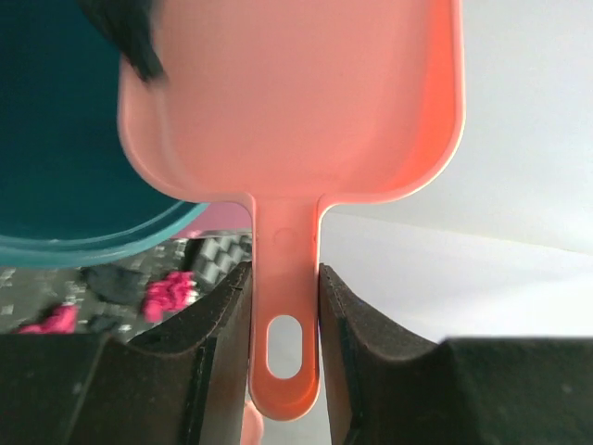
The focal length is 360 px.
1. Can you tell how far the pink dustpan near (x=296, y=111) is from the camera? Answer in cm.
16 centimetres
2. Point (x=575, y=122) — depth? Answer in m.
0.70 metres
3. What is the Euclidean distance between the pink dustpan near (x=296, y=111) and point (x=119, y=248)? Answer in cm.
10 centimetres
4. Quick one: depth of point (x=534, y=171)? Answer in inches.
31 inches
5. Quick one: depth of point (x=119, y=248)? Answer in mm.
150 millimetres
